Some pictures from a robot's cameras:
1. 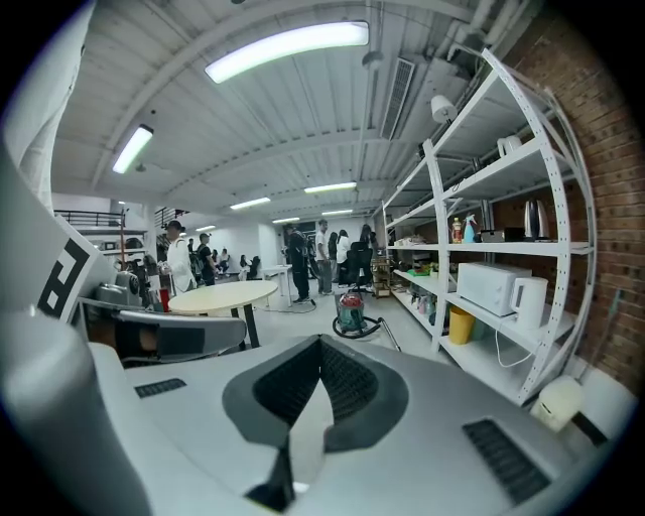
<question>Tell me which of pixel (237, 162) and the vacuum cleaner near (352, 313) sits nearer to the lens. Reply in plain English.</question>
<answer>That's the vacuum cleaner near (352, 313).</answer>
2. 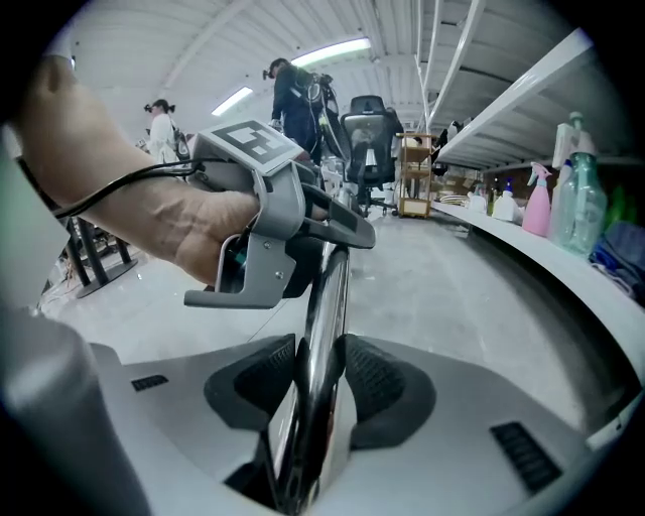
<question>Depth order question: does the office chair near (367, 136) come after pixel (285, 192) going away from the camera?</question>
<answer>Yes</answer>
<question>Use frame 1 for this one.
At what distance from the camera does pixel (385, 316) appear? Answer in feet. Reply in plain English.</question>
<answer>Maybe 6.8 feet.</answer>
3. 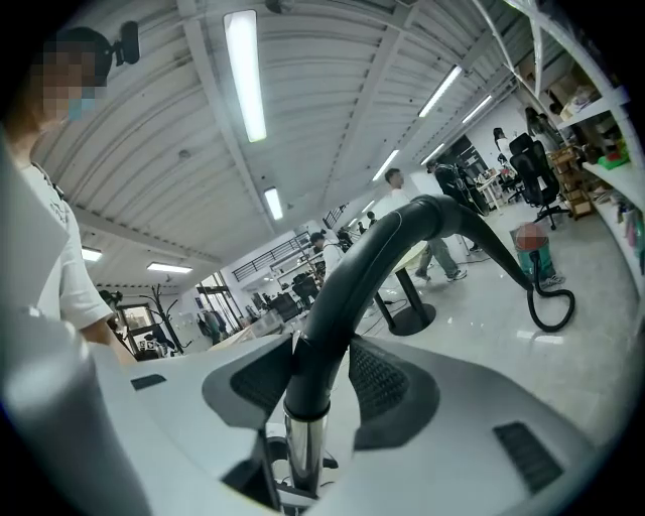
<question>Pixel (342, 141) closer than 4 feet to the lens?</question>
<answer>No</answer>
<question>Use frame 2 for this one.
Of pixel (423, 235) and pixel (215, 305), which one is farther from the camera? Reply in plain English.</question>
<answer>Looks like pixel (423, 235).</answer>
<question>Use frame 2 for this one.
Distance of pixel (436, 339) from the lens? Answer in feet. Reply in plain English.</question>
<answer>Somewhere near 0.7 feet.</answer>
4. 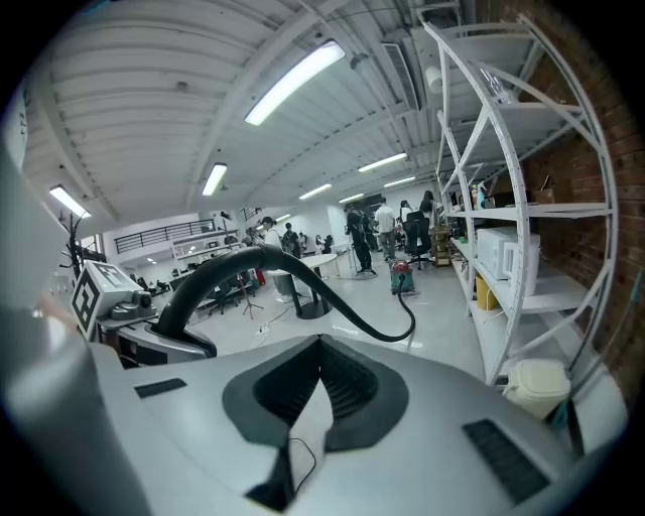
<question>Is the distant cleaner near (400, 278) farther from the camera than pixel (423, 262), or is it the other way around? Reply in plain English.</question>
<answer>Pixel (423, 262) is further.</answer>
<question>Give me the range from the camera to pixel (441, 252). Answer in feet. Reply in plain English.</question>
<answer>Looks like 9.6 feet.</answer>
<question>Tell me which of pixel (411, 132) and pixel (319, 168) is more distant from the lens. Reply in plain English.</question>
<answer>Pixel (319, 168) is farther.</answer>
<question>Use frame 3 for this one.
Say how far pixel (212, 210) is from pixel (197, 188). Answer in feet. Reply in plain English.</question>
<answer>It's about 2.0 feet.</answer>
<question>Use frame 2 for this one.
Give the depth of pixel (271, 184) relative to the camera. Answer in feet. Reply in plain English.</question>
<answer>0.4 feet or so.</answer>
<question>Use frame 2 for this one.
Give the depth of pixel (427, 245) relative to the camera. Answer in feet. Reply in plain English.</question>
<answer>Close to 2.1 feet.</answer>
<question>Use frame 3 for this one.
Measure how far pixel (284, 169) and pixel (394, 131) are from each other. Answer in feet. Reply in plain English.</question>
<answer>Approximately 9.0 feet.</answer>
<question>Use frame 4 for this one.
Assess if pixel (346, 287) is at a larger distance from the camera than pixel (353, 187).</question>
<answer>No</answer>
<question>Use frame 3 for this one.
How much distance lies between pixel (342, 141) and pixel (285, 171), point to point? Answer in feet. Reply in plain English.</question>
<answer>Close to 4.0 feet.</answer>
